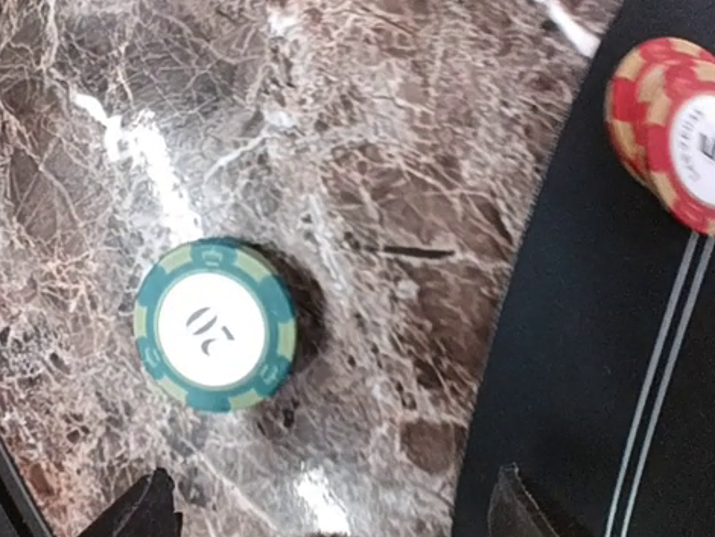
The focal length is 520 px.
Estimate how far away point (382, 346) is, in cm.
12.4
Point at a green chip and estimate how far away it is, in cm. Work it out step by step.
Position in the image: (213, 311)
Edges: (215, 239), (215, 411)
Size in pixels = 411 - 239 = 172 px
Actual size ≈ 4.0 cm
Depth = focal length * actual size / size in pixels = 520 * 4.0 / 172 = 12.1 cm
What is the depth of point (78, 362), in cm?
13.4
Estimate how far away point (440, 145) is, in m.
0.121
